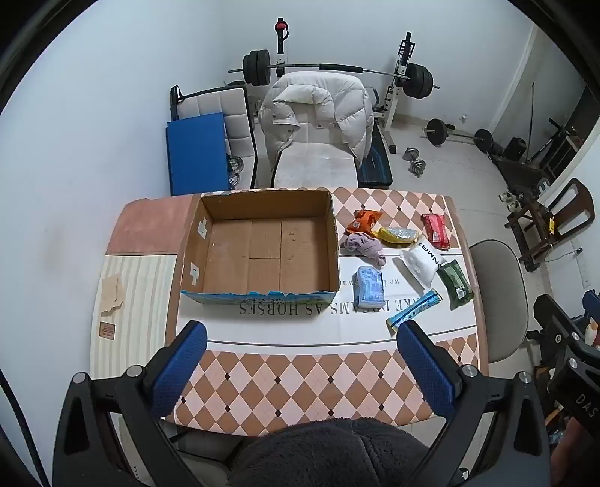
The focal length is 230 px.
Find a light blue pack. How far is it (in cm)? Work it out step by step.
Position in the image: (369, 287)
Endpoints: (368, 265), (369, 310)
Size in pixels = √((369 − 368)² + (310 − 265)²) = 45 px
True size ≈ 10.3 cm
Depth = focal length × true size ÷ size in pixels = 230 × 10.3 ÷ 45 = 52.6 cm
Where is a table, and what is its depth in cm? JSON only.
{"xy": [300, 378], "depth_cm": 44.7}
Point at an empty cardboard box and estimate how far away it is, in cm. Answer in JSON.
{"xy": [263, 247], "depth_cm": 57.0}
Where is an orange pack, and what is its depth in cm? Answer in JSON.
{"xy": [363, 221], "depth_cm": 56.6}
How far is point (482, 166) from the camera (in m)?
1.766
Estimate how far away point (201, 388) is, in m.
0.428
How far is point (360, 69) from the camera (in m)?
1.256
